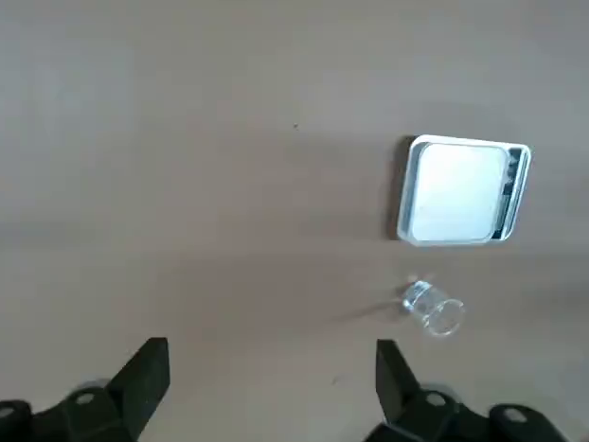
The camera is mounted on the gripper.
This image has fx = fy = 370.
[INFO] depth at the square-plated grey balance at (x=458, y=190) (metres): 0.504
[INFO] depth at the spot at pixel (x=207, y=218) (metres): 0.464
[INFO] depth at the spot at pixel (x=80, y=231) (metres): 0.429
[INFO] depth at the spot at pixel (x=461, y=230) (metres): 0.524
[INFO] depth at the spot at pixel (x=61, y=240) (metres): 0.426
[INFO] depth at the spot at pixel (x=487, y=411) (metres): 0.689
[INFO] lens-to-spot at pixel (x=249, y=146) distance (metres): 0.454
